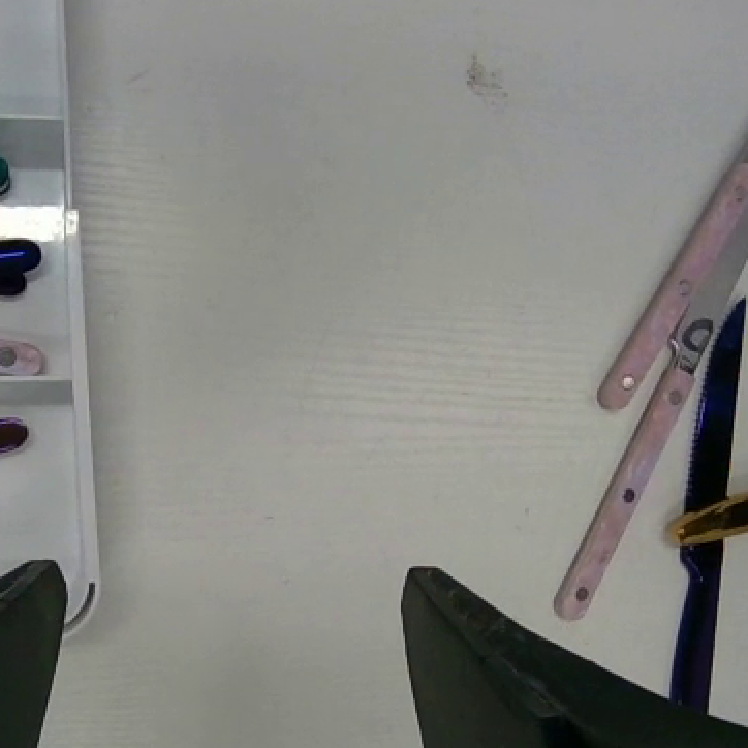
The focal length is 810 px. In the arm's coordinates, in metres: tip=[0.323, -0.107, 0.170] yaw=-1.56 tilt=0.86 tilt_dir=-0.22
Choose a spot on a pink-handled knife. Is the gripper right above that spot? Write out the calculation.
Pink-handled knife: pixel (664, 426)
Spot straight below the gripper: (142, 513)
Offset right in the picture ≈ 0.216 m
Offset up in the picture ≈ 0.034 m
Picture right, in the arm's axes = (cos(yaw), sin(yaw)) = (cos(-1.56), sin(-1.56)) = (0.011, -1.000)
Picture up, in the arm's axes = (-sin(yaw), cos(yaw)) = (1.000, 0.011)
Move = offset right × picture right + offset up × picture up = 0.216 × (0.011, -1.000) + 0.034 × (1.000, 0.011) = (0.036, -0.216) m
New position = tip + move = (0.323, -0.107) + (0.036, -0.216) = (0.359, -0.323) m
Distance to move = √(0.036² + (-0.216)²) = 0.219 m
Lined up (within 0.02 m)? 0.219 ≥ 0.02, so no
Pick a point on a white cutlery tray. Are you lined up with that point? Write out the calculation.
White cutlery tray: pixel (81, 395)
Spot straight below the gripper: (142, 513)
Offset right in the picture ≈ -0.023 m
Offset up in the picture ≈ 0.042 m
Picture right, in the arm's axes = (cos(yaw), sin(yaw)) = (cos(-1.56), sin(-1.56)) = (0.011, -1.000)
Picture up, in the arm's axes = (-sin(yaw), cos(yaw)) = (1.000, 0.011)
Move = offset right × picture right + offset up × picture up = -0.023 × (0.011, -1.000) + 0.042 × (1.000, 0.011) = (0.042, 0.023) m
New position = tip + move = (0.323, -0.107) + (0.042, 0.023) = (0.365, -0.084) m
Distance to move = √(0.042² + 0.023²) = 0.048 m
Lined up (within 0.02 m)? 0.048 ≥ 0.02, so no
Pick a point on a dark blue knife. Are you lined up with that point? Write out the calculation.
Dark blue knife: pixel (705, 478)
Spot straight below the gripper: (142, 513)
Offset right in the picture ≈ 0.240 m
Offset up in the picture ≈ 0.012 m
Picture right, in the arm's axes = (cos(yaw), sin(yaw)) = (cos(-1.56), sin(-1.56)) = (0.011, -1.000)
Picture up, in the arm's axes = (-sin(yaw), cos(yaw)) = (1.000, 0.011)
Move = offset right × picture right + offset up × picture up = 0.240 × (0.011, -1.000) + 0.012 × (1.000, 0.011) = (0.015, -0.240) m
New position = tip + move = (0.323, -0.107) + (0.015, -0.240) = (0.338, -0.347) m
Distance to move = √(0.015² + (-0.240)²) = 0.240 m
Lined up (within 0.02 m)? 0.240 ≥ 0.02, so no
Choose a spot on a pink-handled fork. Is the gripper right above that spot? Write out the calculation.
Pink-handled fork: pixel (726, 230)
Spot straight below the gripper: (142, 513)
Offset right in the picture ≈ 0.238 m
Offset up in the picture ≈ 0.115 m
Picture right, in the arm's axes = (cos(yaw), sin(yaw)) = (cos(-1.56), sin(-1.56)) = (0.011, -1.000)
Picture up, in the arm's axes = (-sin(yaw), cos(yaw)) = (1.000, 0.011)
Move = offset right × picture right + offset up × picture up = 0.238 × (0.011, -1.000) + 0.115 × (1.000, 0.011) = (0.118, -0.237) m
New position = tip + move = (0.323, -0.107) + (0.118, -0.237) = (0.441, -0.344) m
Distance to move = √(0.118² + (-0.237)²) = 0.265 m
Lined up (within 0.02 m)? 0.265 ≥ 0.02, so no
